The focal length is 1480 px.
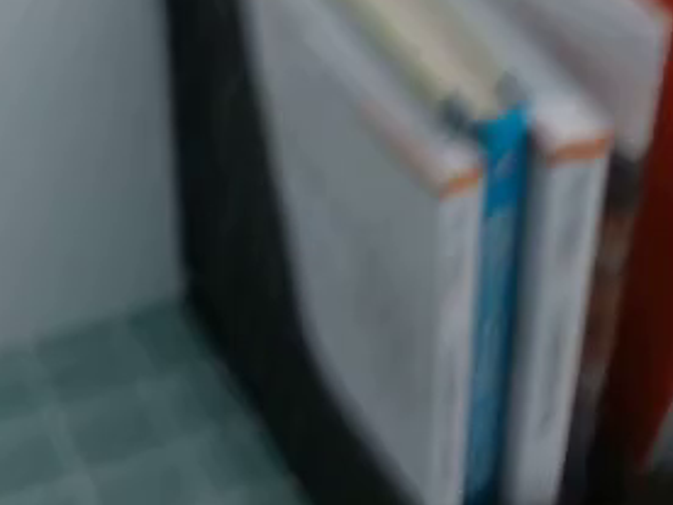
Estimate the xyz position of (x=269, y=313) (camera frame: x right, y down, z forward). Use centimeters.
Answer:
(-2.8, 2.5, 61.7)

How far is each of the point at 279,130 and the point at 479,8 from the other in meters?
0.096

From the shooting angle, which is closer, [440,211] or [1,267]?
[440,211]

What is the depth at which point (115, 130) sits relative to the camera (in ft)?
2.168

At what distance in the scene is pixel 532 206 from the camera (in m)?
0.438

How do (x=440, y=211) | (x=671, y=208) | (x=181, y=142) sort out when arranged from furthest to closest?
1. (x=181, y=142)
2. (x=671, y=208)
3. (x=440, y=211)

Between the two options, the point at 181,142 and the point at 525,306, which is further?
the point at 181,142

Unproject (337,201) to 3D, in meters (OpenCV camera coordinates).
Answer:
(0.000, -0.017, 0.489)

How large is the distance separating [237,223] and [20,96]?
0.106 meters

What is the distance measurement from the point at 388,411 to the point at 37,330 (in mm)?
263

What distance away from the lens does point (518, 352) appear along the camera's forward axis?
484 mm

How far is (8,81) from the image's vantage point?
24.14 inches

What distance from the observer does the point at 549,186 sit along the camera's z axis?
428 millimetres

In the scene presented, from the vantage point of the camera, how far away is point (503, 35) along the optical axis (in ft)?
1.470

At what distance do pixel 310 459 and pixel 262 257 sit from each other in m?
0.094

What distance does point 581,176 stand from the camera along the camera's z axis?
428 mm

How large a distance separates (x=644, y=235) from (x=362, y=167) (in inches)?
5.59

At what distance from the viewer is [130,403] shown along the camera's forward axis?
70.1 cm

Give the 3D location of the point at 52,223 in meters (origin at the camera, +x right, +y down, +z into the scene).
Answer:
(-0.132, -0.014, 0.686)

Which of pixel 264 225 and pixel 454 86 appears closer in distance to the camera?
pixel 454 86

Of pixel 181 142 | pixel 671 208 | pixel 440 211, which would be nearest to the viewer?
pixel 440 211

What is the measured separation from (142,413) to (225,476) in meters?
0.056

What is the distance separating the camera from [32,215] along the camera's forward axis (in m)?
0.677
